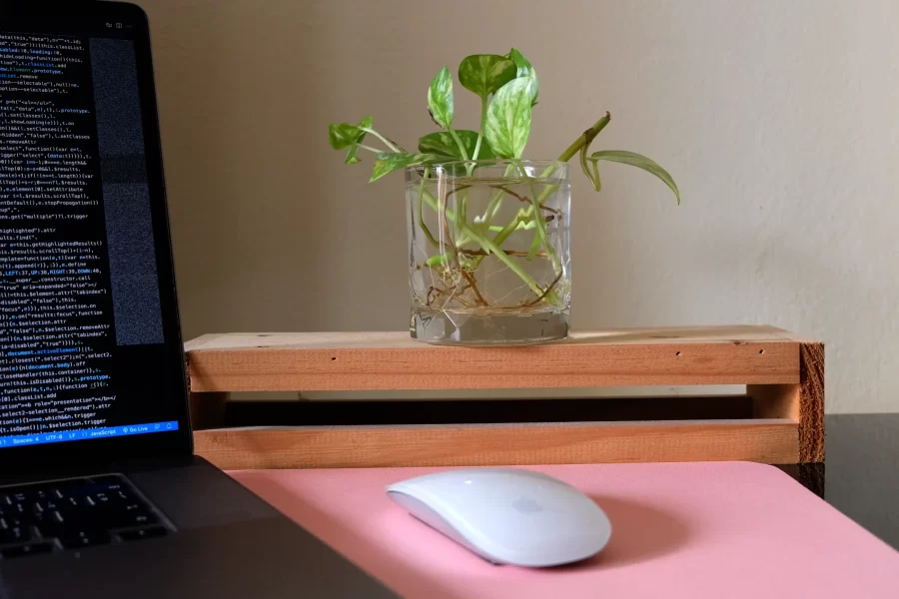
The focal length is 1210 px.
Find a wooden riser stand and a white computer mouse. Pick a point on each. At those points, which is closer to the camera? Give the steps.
Wooden riser stand: pixel (535, 366), depth ~ 62.8 cm
White computer mouse: pixel (508, 514), depth ~ 49.2 cm
Depths: 49.2 < 62.8
Answer: white computer mouse
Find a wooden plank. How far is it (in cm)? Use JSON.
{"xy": [491, 361], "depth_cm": 62.7}
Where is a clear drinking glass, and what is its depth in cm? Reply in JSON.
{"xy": [489, 252], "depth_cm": 63.8}
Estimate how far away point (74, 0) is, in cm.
59.2
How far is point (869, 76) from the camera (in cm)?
84.8
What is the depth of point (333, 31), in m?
0.84
